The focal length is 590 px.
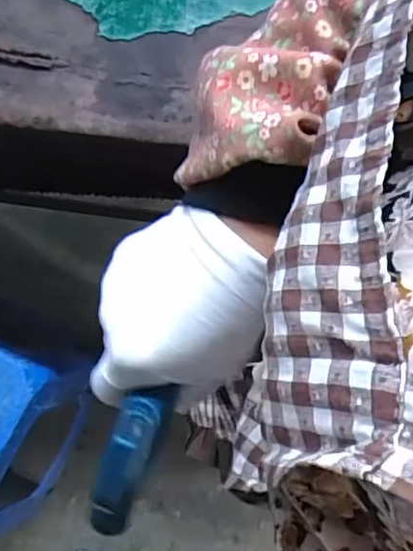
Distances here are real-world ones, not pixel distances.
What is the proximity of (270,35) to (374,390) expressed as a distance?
0.609ft

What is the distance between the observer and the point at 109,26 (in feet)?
1.820

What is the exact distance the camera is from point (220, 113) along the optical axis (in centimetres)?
25.5

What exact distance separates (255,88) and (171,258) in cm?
8.9

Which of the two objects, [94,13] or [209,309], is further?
[94,13]

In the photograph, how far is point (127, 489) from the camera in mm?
283

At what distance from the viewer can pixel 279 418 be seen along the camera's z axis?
0.217 m

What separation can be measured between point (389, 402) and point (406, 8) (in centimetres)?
13.3

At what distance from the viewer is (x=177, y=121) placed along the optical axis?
1.772 feet

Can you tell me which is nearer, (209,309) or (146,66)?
(209,309)

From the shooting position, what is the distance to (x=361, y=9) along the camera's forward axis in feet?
0.820

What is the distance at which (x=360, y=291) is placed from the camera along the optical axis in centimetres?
18.7

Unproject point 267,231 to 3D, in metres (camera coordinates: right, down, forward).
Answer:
(0.027, -0.020, 0.265)

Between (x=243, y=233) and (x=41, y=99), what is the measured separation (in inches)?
13.79

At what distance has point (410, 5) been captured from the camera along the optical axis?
0.642ft

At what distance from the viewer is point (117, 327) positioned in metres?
0.281

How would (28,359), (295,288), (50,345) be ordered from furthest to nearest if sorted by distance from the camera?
1. (50,345)
2. (28,359)
3. (295,288)

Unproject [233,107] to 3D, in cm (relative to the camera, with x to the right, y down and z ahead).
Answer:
(1.2, -7.5, 25.6)

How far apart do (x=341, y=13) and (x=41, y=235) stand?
3.598ft

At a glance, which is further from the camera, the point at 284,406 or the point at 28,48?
the point at 28,48

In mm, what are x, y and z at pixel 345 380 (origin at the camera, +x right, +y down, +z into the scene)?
(43, 32, 186)

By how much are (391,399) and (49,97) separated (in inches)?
18.25

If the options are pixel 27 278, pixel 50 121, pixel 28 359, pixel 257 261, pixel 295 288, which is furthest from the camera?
pixel 27 278
